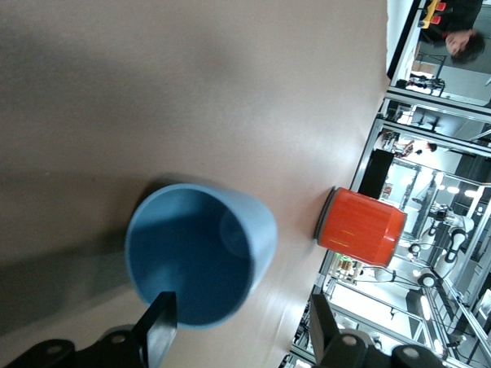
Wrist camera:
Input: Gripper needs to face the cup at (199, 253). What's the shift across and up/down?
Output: left: 38 mm, up: 14 mm
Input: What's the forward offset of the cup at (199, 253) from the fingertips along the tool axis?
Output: 76 mm
